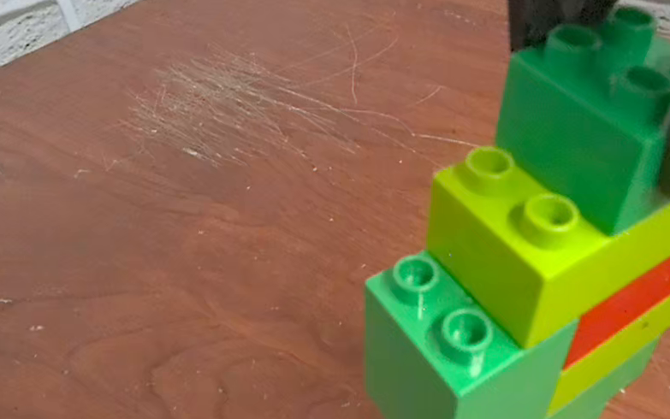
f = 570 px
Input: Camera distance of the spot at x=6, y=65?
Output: 486 millimetres
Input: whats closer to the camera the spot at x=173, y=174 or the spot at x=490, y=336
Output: The spot at x=490, y=336
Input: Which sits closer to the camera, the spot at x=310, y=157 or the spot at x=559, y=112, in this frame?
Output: The spot at x=559, y=112
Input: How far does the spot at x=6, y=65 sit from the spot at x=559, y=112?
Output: 494 millimetres
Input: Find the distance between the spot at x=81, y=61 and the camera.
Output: 486 millimetres
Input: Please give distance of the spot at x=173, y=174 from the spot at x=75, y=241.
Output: 68 millimetres
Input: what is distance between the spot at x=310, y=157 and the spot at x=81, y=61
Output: 225 millimetres
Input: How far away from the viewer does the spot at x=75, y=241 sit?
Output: 335 millimetres
